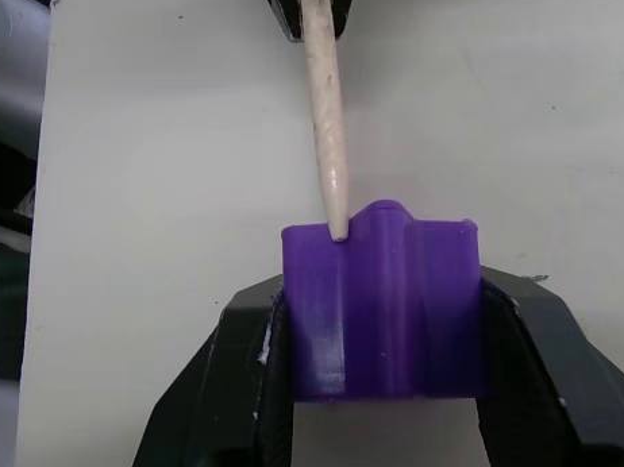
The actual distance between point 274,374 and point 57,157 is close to 8.1 cm.
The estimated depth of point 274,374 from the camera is 6.9 cm.
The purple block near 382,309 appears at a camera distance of 7.8 cm.
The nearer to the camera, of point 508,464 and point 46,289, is point 508,464.
